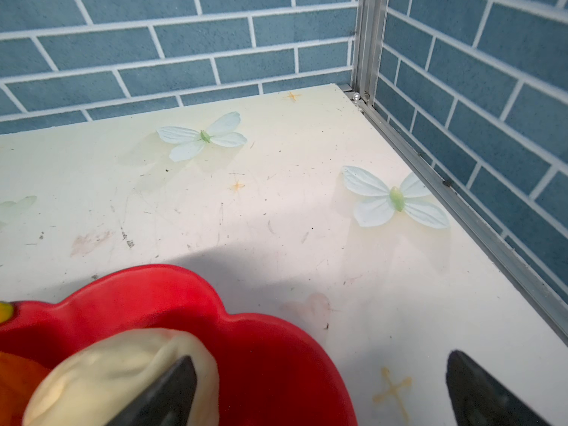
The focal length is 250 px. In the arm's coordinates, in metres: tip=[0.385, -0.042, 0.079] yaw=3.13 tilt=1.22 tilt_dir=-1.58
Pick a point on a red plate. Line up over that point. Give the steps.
Red plate: pixel (297, 384)
Spot straight below the gripper: (315, 380)
Gap right in the picture ≈ -0.008 m
Gap up in the picture ≈ 0.000 m
Picture right, in the arm's axes = (cos(yaw), sin(yaw)) = (cos(3.13), sin(3.13)) = (-1.000, 0.012)
Picture up, in the arm's axes = (-sin(yaw), cos(yaw)) = (-0.012, -1.000)
Move = gap right · picture right + gap up · picture up = -0.008 · (-1.000, 0.012) + 0.000 · (-0.012, -1.000) = (0.008, 0.000) m
Goal = tip + move = (0.385, -0.042) + (0.008, 0.000) = (0.393, -0.042) m
Distance to move = √(0.008² + 0.000²) = 0.008 m
Lined up to begin with (within 0.02 m)? 0.008 < 0.02, so yes
